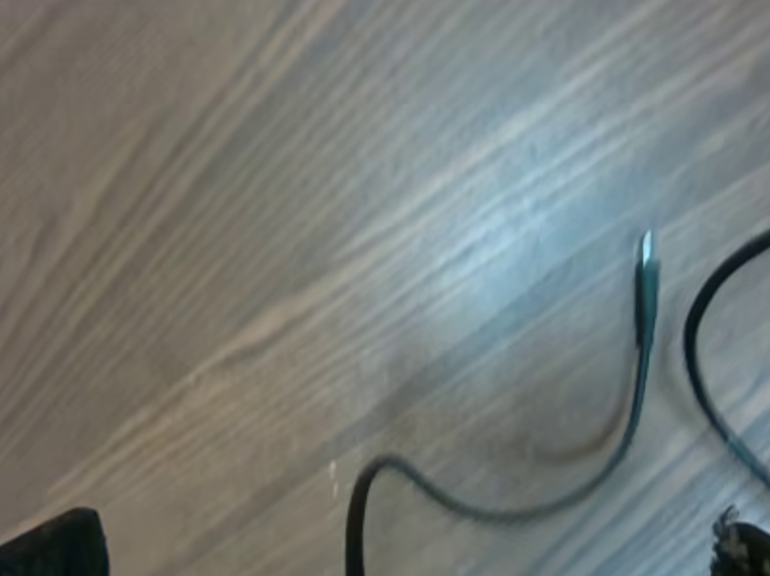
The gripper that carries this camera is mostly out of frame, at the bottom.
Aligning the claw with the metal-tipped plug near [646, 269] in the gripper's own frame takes 10 cm to the right and 3 cm down.
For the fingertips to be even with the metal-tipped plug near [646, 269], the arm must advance 20 cm.
